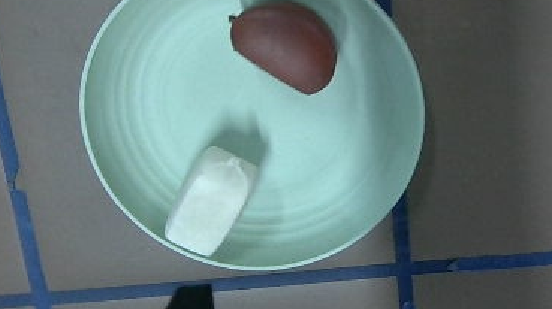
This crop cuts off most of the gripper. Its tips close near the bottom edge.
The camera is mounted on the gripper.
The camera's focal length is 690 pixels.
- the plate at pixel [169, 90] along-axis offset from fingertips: 0.268 meters
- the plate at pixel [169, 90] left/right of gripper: left
